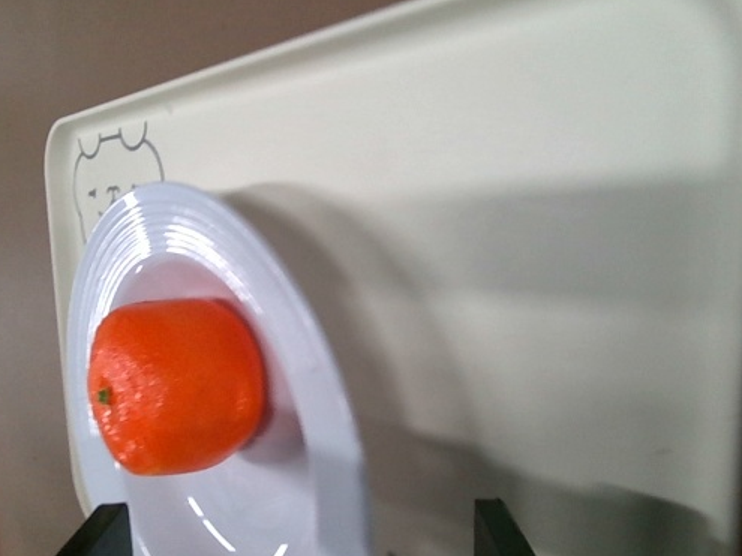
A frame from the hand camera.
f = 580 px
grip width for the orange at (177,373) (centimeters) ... 6.8
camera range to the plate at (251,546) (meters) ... 0.268
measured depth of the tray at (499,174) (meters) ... 0.163
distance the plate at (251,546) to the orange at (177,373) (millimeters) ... 104
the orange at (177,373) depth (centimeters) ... 21.4
